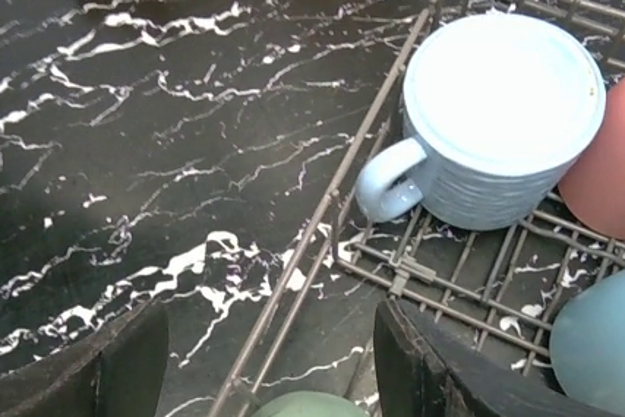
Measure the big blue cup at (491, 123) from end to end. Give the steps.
Actual span ≈ 12.2 cm
Opposite edges: (448, 222), (537, 20)
Apparent span = √((537 − 448)² + (222 − 20)²) = 221 px
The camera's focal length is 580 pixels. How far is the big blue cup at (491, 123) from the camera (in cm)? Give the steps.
Distance from the camera = focal length × actual span ÷ apparent span = 580 × 12.2 ÷ 221 = 32.0 cm
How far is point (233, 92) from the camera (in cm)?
42.3
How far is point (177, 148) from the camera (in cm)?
40.9
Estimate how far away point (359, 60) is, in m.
0.43
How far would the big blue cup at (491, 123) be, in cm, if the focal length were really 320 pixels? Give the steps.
Distance from the camera = focal length × actual span ÷ apparent span = 320 × 12.2 ÷ 221 = 17.7 cm
